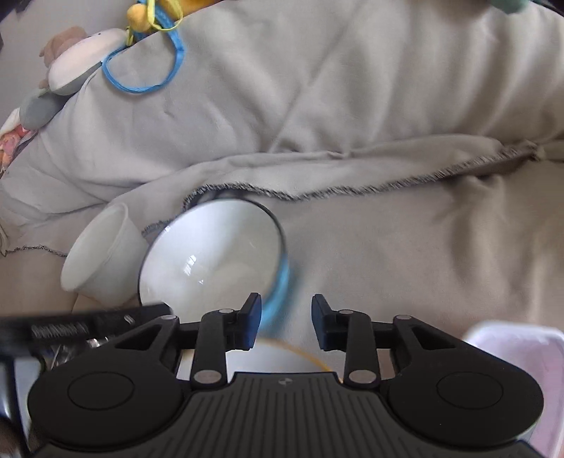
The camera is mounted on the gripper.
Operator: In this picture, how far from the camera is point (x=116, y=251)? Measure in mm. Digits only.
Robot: 263
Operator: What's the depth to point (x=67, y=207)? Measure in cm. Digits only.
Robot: 56.6
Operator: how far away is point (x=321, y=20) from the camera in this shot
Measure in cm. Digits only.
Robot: 24.3
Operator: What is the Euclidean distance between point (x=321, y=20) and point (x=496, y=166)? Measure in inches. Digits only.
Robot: 11.6
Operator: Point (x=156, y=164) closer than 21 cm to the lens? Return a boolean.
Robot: false
